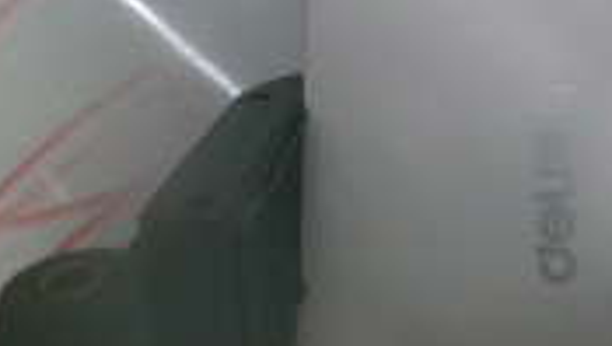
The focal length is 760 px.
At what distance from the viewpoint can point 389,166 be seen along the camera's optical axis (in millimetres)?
89

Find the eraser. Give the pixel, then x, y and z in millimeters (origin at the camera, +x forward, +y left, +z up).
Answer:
(550, 96), at (84, -28, 9)

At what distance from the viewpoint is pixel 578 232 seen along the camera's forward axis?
8.3 cm

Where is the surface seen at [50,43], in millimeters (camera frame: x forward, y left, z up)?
(132, 40, 21)

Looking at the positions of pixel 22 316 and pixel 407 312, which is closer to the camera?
pixel 22 316

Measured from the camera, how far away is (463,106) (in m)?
0.087

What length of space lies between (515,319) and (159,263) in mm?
38

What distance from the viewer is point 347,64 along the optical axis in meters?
0.091

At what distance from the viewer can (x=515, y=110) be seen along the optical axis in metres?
0.085

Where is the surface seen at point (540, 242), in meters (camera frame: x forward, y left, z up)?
(0.084, -0.026, -0.008)

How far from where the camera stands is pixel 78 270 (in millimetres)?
72

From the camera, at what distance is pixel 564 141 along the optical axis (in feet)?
0.274

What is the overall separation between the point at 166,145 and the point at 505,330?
0.065 m

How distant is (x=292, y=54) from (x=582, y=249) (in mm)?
59

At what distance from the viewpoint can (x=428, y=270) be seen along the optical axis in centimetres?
8.7
